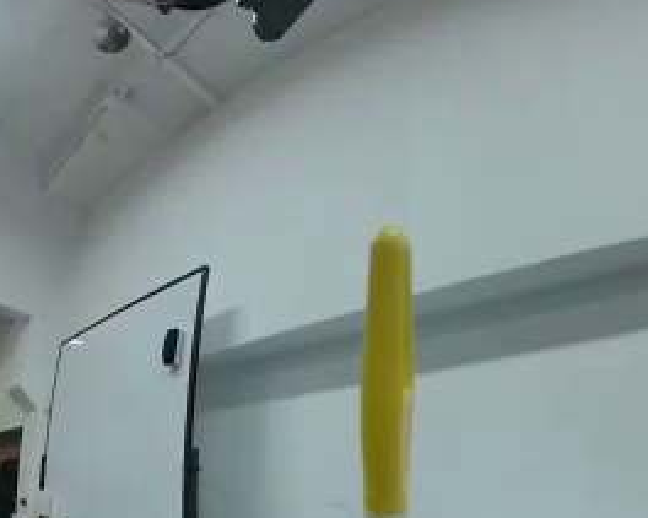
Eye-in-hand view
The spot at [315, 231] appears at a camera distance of 127 cm.
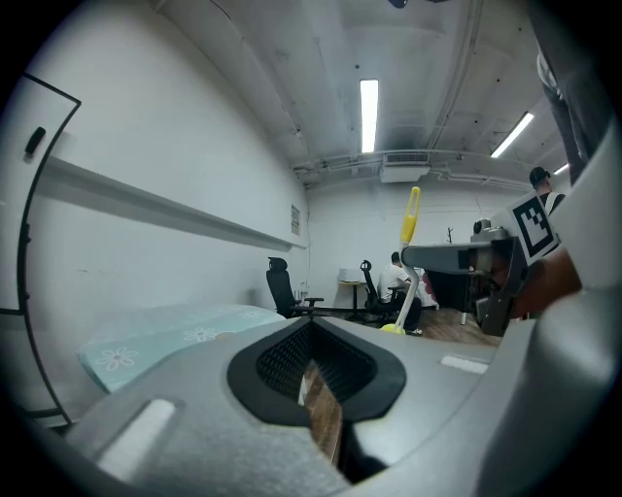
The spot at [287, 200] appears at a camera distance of 272 cm.
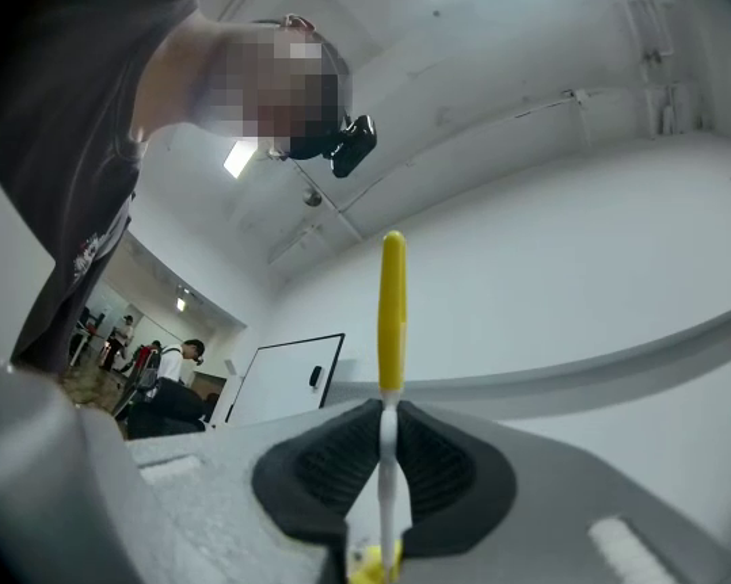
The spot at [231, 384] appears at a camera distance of 235 cm.
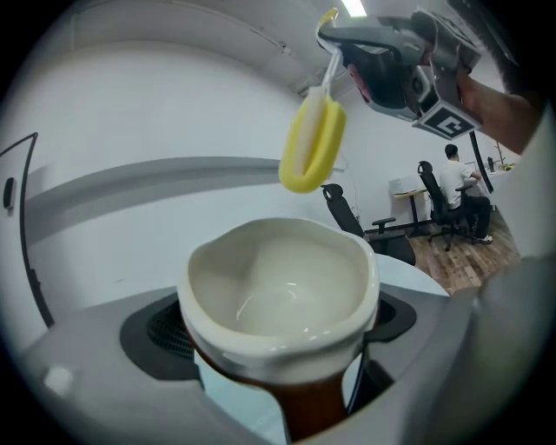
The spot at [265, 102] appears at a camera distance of 123 cm.
